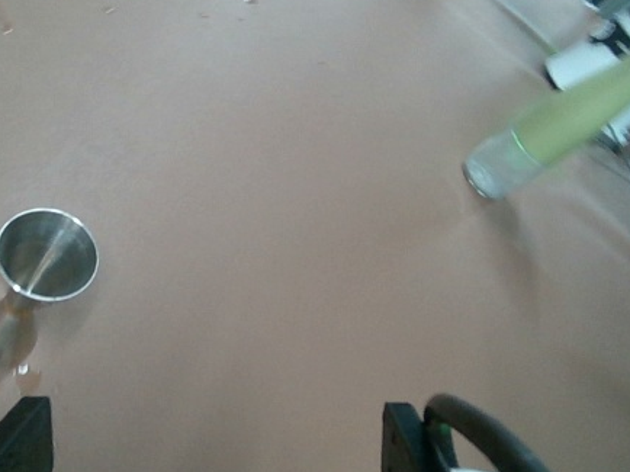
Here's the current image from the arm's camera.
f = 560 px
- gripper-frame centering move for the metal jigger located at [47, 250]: left by 0.093 meters / up by 0.035 meters
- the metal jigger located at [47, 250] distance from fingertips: 0.157 meters
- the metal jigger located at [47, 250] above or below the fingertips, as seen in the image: above
